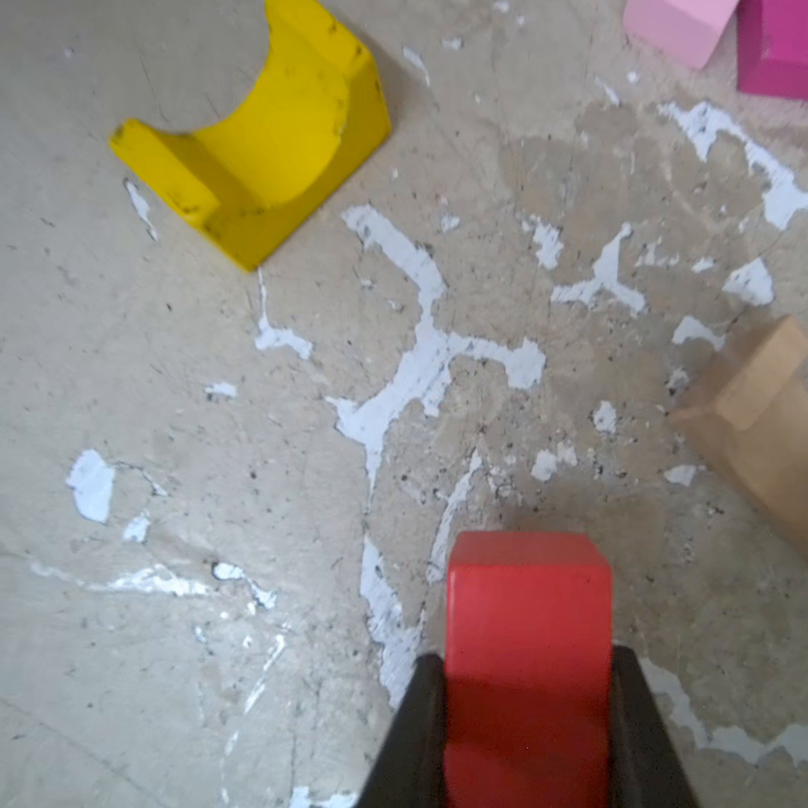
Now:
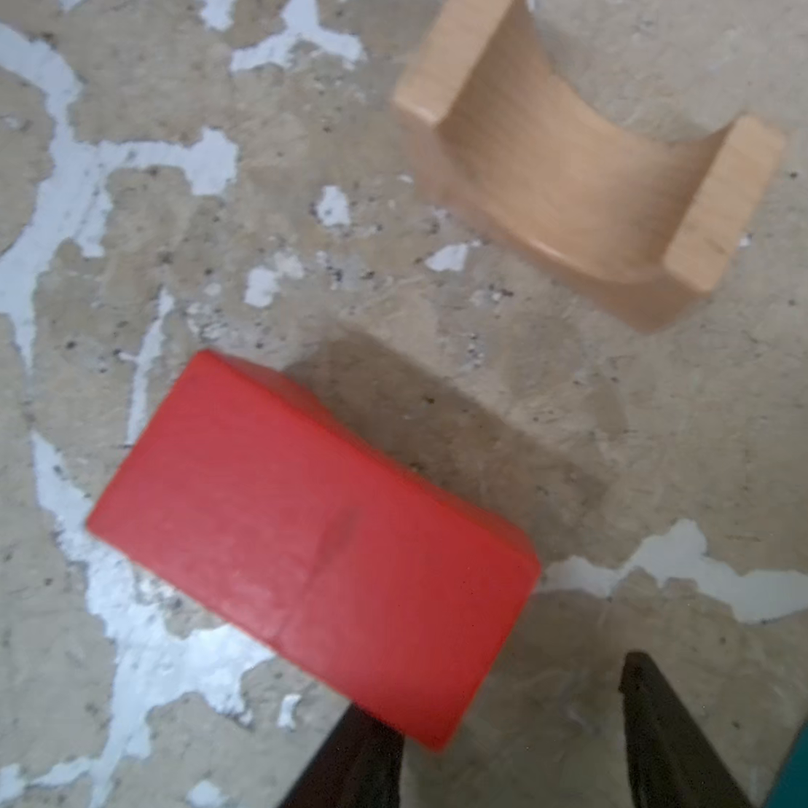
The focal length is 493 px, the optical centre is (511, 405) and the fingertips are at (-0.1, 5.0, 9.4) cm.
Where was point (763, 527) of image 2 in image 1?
out of view
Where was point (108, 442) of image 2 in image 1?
[416, 556]
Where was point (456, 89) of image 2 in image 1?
[758, 413]
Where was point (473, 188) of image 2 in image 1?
[731, 452]
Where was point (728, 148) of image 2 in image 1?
out of view
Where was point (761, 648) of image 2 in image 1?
out of view
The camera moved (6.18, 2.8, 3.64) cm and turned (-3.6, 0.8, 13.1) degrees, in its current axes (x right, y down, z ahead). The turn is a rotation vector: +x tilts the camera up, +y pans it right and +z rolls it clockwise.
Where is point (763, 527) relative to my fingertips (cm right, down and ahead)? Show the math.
Same point in image 1: out of view, so can't triangulate
Depth: about 10.5 cm
Right of the camera: about 5.4 cm
Down from the camera: about 2.4 cm
From the fingertips = (right, down, depth) - fingertips = (5.4, 2.4, 10.5) - (-0.1, 5.0, 9.4) = (5.5, -2.6, 1.1) cm
Between the fingers? no
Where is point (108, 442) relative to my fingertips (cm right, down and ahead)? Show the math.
Same point in image 1: (416, 556)
Lens distortion: small
With the camera's turn undone = (416, 556) rotated by (3.6, -0.8, -13.1) degrees = (443, 541)
Disparity in x = 443 - 108 = 335 px
Pixels from centre = 443 - 511 = -68 px
Depth = (focal length * move right - pixels from centre * move ahead) / disparity = (493 * 6.18 - (-68) * 3.64) / 335 = (3046.74 - (-247.52)) / 335 = 3294.26 / 335 = 9.8 cm
Right of the camera = (x - centre x) * depth / focal length = (108 - 511) * 9.8 / 493 = -8.0 cm
Down from the camera = (y - centre y) * depth / focal length = (442 - 405) * 9.8 / 493 = 0.7 cm
From the fingertips = (right, down, depth) - fingertips = (-8.0, 0.7, 9.8) - (-0.1, 5.0, 9.4) = (-7.9, -4.3, 0.4) cm
Between the fingers? no
